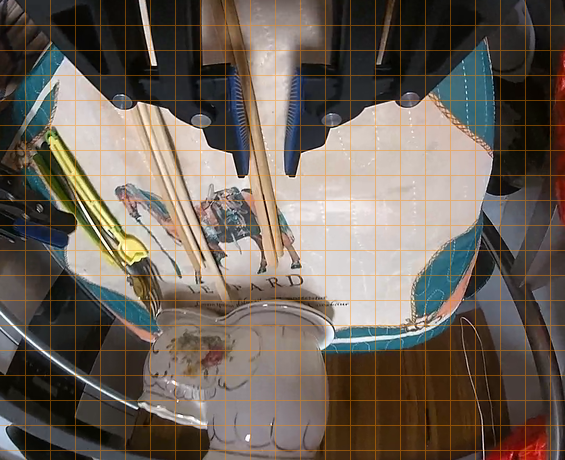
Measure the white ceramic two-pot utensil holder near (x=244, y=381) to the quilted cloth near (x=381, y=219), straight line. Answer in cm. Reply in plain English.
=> Roughly 13.7 cm in a straight line.
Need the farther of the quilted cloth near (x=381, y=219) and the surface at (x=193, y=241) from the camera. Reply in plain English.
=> The surface at (x=193, y=241), I'd say.
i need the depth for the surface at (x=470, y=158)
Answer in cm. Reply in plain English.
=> 11.6 cm from the camera.
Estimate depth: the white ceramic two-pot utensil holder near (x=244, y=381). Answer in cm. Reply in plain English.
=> It's about 14.7 cm away.
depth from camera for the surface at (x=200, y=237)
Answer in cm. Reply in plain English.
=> Depth: 17.1 cm.
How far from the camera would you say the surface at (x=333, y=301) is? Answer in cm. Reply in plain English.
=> It's about 21.0 cm away.
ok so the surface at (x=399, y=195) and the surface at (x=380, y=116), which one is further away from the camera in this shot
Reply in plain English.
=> My answer is the surface at (x=399, y=195).
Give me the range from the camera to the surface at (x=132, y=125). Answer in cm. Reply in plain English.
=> 12.2 cm, roughly.
